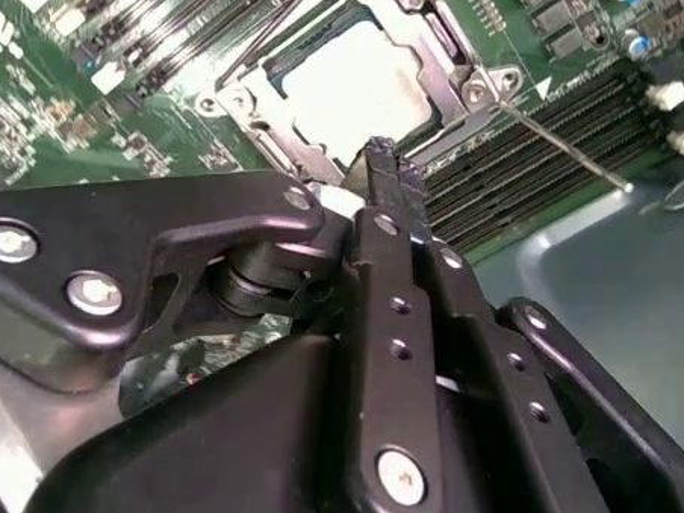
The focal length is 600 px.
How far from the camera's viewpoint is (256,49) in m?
0.20

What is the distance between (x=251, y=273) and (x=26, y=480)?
0.05 metres

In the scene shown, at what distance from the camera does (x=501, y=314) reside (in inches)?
4.64

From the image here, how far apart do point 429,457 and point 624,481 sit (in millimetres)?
45

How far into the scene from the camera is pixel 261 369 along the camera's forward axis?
0.257 ft

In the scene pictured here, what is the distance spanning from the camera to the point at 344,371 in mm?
79

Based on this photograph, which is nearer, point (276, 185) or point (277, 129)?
point (276, 185)

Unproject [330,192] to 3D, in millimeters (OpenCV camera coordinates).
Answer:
(-3, -14, 133)

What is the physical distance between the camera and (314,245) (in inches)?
4.41

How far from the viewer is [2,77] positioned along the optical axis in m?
0.21

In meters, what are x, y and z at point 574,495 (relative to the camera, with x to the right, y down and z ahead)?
(0.027, 0.028, 0.072)

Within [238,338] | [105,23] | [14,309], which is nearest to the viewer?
[14,309]

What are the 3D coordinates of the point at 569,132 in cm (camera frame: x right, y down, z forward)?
(8.4, -4.6, 22.0)

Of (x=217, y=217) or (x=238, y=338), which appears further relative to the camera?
(x=238, y=338)

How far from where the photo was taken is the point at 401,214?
133mm

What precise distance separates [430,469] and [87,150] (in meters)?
0.20

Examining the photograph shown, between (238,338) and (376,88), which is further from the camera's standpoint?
(238,338)

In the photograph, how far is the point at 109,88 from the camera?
196mm

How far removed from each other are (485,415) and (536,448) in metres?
0.01

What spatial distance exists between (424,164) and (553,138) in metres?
0.05

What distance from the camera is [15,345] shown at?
0.07m

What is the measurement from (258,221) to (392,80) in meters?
0.12

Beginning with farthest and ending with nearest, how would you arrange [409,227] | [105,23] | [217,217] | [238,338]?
[238,338], [105,23], [409,227], [217,217]
